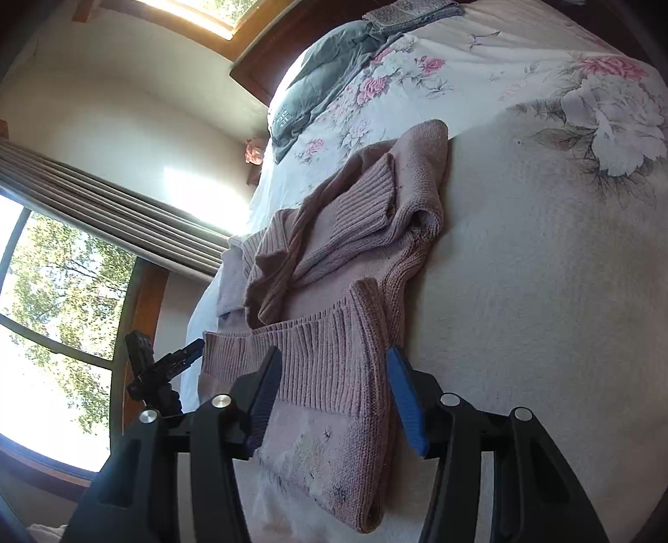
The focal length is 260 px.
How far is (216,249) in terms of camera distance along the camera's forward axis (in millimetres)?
1384

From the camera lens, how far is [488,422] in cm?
6.4

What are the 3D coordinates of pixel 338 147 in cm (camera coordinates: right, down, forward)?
(1.4, -40.6, 78.4)

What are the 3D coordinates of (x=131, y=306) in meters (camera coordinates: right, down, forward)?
(-1.095, 0.173, 1.081)

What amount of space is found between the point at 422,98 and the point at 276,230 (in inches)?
20.78

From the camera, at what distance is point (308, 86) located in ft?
3.13

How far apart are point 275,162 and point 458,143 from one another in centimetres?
100.4

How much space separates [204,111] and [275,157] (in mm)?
1278

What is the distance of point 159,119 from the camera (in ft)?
4.49

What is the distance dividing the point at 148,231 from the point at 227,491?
1.45m

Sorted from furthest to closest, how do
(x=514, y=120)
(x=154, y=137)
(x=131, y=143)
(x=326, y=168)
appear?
(x=154, y=137) → (x=131, y=143) → (x=326, y=168) → (x=514, y=120)

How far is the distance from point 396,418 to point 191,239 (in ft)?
4.73

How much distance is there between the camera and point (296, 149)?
38.51 inches

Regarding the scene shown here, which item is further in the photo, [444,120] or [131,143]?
[131,143]

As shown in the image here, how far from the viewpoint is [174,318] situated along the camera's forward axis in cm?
120.9

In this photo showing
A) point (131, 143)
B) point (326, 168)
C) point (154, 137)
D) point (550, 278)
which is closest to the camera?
point (550, 278)

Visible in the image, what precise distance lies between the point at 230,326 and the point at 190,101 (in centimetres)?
203.9

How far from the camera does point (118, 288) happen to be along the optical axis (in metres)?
1.07

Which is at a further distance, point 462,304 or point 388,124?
point 388,124

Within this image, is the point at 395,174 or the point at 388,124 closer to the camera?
the point at 395,174

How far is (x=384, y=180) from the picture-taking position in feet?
0.74

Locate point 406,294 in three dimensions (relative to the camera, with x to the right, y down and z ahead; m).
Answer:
(0.048, 0.015, 0.168)

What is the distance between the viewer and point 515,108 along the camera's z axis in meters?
0.19
